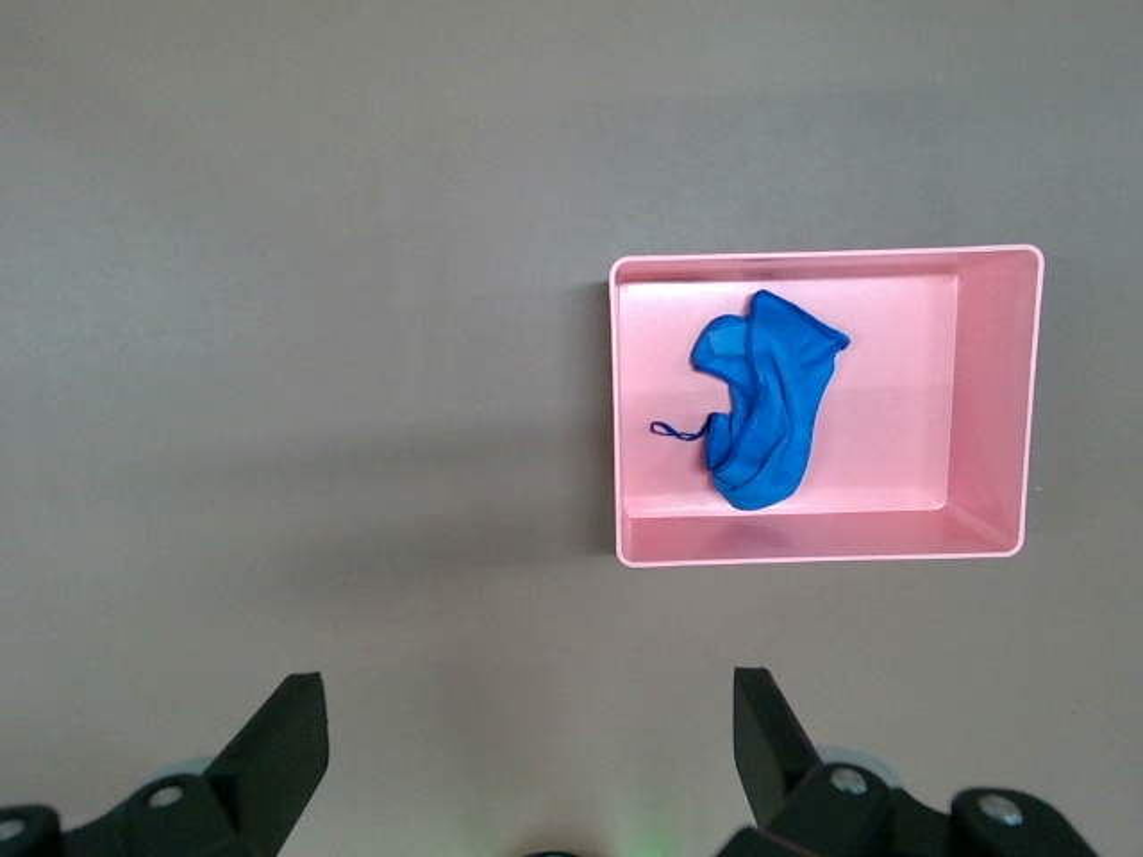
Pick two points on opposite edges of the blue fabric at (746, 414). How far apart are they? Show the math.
True size ≈ 16.6 cm
Edge pixels: (713, 476), (804, 310)
Apparent size = √((804 - 713)² + (476 - 310)²) = 189 px
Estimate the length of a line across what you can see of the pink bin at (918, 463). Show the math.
True size ≈ 33.4 cm
Edge pixels: (615, 411), (1030, 400)
Apparent size = √((1030 - 615)² + (411 - 400)²) = 415 px
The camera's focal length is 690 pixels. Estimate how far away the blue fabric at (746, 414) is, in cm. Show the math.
Depth = focal length · true size / apparent size = 690 · 16.6 / 189 = 60.6 cm
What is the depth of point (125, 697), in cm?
69.3
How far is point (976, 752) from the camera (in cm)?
68.0
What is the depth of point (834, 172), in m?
0.596
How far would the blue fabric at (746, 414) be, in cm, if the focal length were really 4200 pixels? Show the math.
Depth = focal length · true size / apparent size = 4200 · 16.6 / 189 = 368.9 cm
